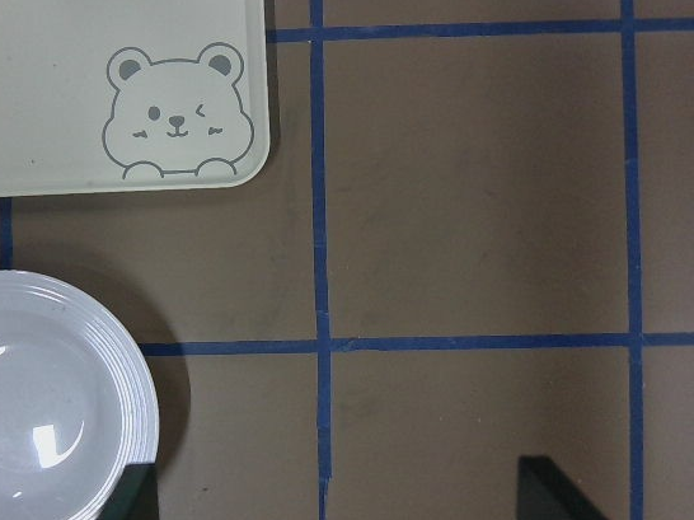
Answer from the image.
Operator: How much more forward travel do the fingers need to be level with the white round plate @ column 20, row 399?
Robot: 11.2 inches along the approach axis.
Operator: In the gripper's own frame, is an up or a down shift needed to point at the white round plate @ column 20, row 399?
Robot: You'd move down.
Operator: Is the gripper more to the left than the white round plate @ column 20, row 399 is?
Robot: no
